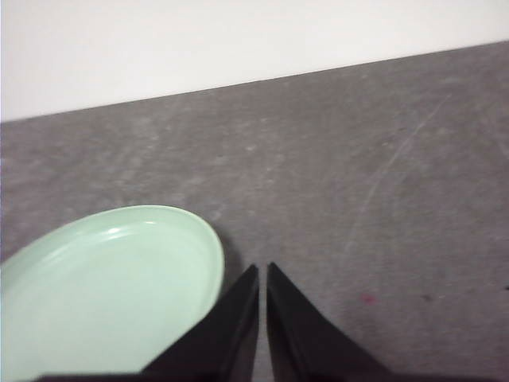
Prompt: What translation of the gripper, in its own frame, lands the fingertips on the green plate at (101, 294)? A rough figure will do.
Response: Left by 0.13 metres, down by 0.11 metres, forward by 0.13 metres

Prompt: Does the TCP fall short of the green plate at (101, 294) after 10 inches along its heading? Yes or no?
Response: No

